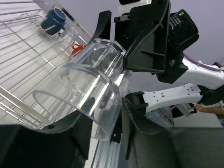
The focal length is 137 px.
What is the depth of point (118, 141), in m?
0.50
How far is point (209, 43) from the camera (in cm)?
62.8
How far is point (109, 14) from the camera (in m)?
0.22
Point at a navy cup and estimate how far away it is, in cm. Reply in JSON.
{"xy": [54, 19], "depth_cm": 46.7}
